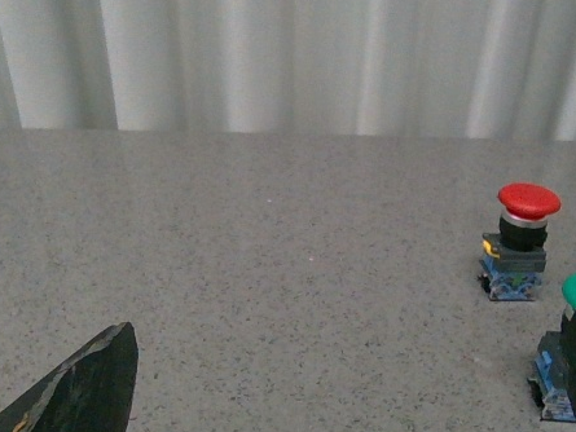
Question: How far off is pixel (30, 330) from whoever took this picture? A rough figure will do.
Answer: Estimated at 330 millimetres.

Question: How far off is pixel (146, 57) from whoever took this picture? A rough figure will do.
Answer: Depth: 636 millimetres.

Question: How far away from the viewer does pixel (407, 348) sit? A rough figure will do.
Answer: Its depth is about 317 millimetres.

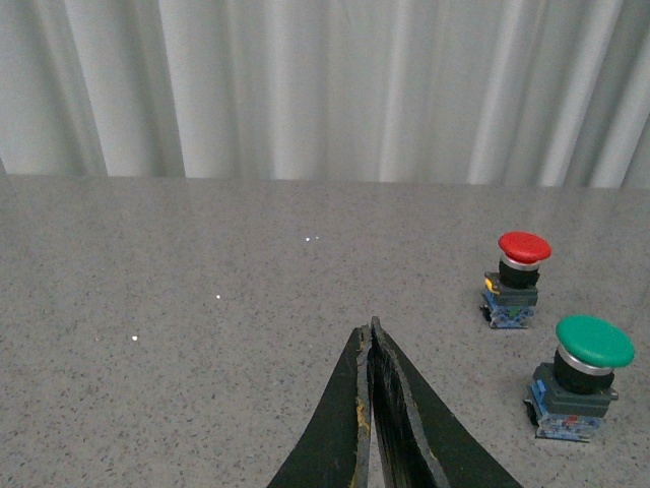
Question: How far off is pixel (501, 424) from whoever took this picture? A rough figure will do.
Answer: Estimated at 262 millimetres.

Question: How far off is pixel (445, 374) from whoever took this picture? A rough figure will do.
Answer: Depth: 298 millimetres.

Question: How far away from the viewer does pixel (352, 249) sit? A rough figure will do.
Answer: Its depth is about 454 millimetres.

